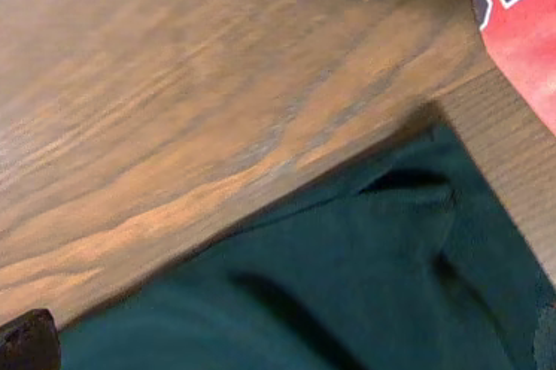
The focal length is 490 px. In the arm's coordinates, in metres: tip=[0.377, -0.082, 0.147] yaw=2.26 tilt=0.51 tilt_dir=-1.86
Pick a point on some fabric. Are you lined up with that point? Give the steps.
Fabric: pixel (342, 327)
Where the gripper would land: (385, 234)
Gap right in the image ≈ -0.023 m
Gap up in the image ≈ -0.050 m
Image right, in the arm's axes = (cos(yaw), sin(yaw)) = (cos(2.26), sin(2.26)) = (-0.636, 0.772)
Image up, in the arm's axes = (-sin(yaw), cos(yaw)) = (-0.772, -0.636)
Move = gap right · image right + gap up · image up = -0.023 · (-0.636, 0.772) + (-0.050) · (-0.772, -0.636) = (0.053, 0.014) m
Goal = tip + move = (0.377, -0.082) + (0.053, 0.014) = (0.430, -0.068) m
Distance to move = √(0.053² + 0.014²) = 0.055 m
Lined up (within 0.02 m)? 0.055 ≥ 0.02, so no
